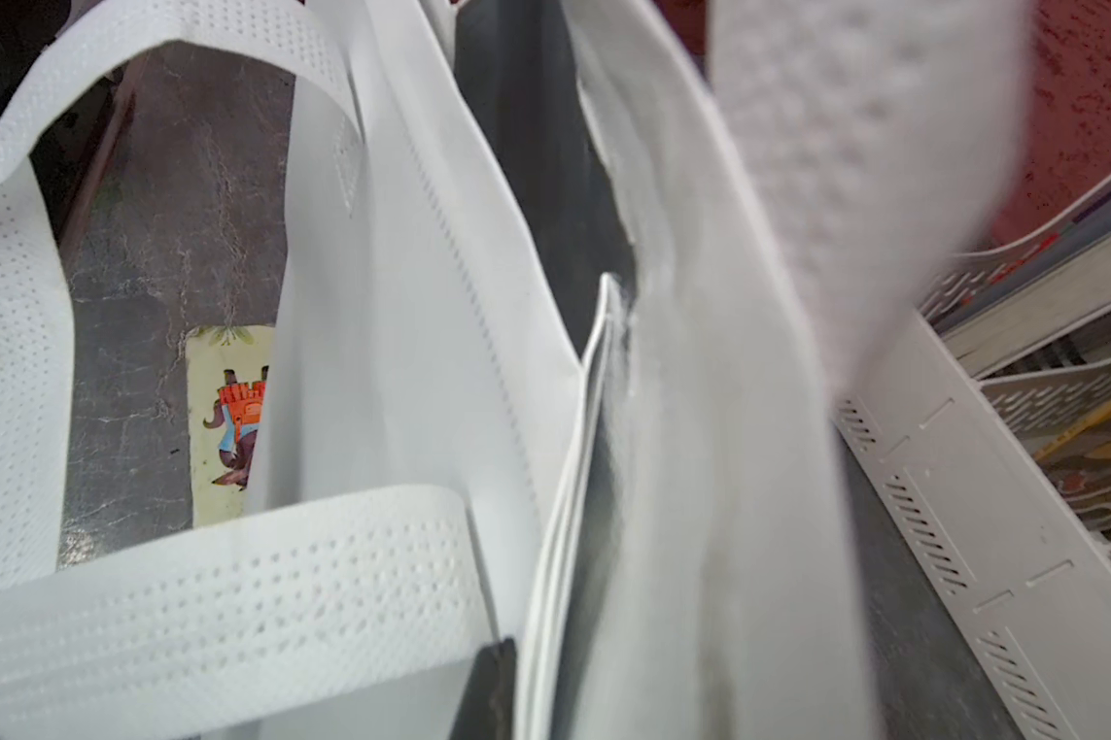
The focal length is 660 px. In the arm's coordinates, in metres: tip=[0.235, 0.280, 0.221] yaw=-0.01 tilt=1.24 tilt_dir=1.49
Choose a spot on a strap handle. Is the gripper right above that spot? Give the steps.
Strap handle: pixel (211, 627)
Going straight down, the gripper lands at: (518, 684)
Gap right in the image ≈ -0.043 m
Gap up in the image ≈ 0.002 m
Image right, in the arm's axes = (cos(yaw), sin(yaw)) = (cos(-0.01), sin(-0.01)) = (1.000, -0.010)
Image up, in the arm's axes = (-sin(yaw), cos(yaw)) = (0.010, 1.000)
Move = gap right · image right + gap up · image up = -0.043 · (1.000, -0.010) + 0.002 · (0.010, 1.000) = (-0.043, 0.002) m
New position = tip + move = (0.235, 0.280) + (-0.043, 0.002) = (0.192, 0.282) m
Length of the move = √((-0.043)² + 0.002²) = 0.043 m
Lined up (within 0.02 m)? 0.043 ≥ 0.02, so no
